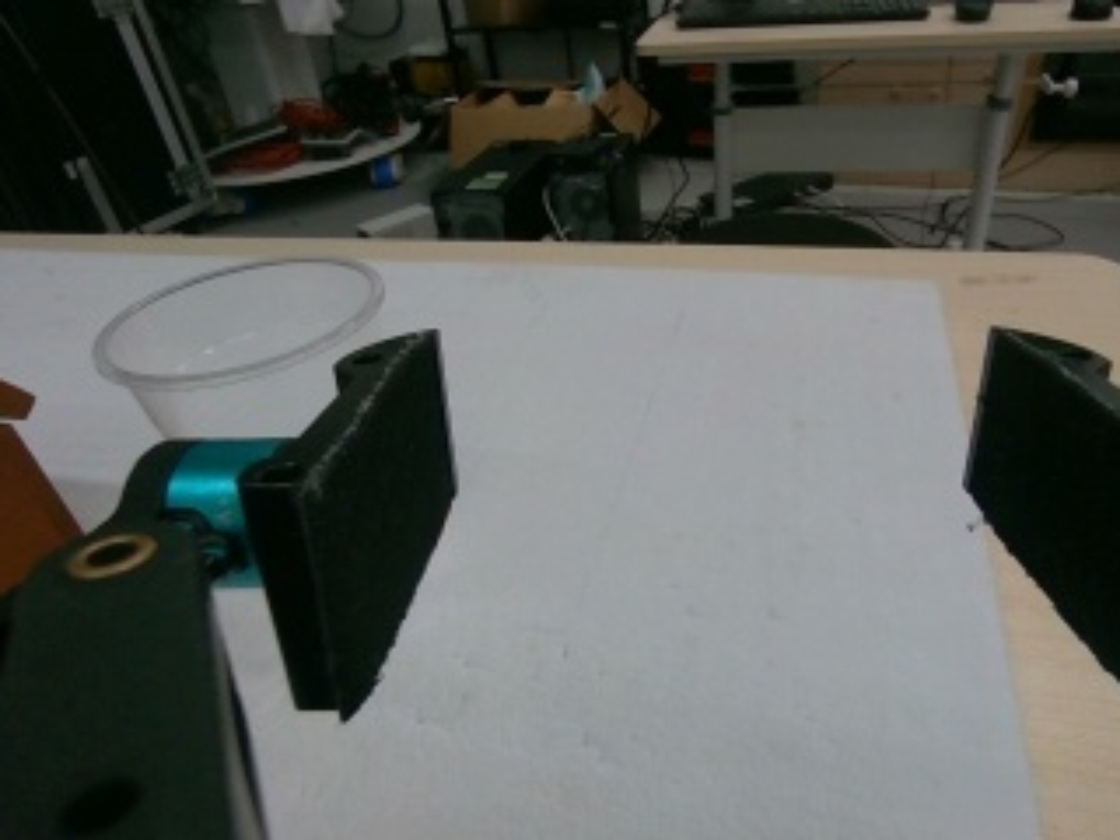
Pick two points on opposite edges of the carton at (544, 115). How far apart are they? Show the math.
Real size ≈ 66.2 cm
Opposite edges: (454, 129), (641, 101)
Size in the image = √((641 − 454)² + (129 − 101)²) = 189 px
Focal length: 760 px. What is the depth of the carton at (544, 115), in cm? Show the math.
Depth = focal length × real size / size in the image = 760 × 66.2 / 189 = 266.2 cm
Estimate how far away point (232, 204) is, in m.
2.52
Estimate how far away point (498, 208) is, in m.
1.61
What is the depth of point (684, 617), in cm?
22.5
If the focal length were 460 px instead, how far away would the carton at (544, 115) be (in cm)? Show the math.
Depth = focal length × real size / size in the image = 460 × 66.2 / 189 = 161.1 cm
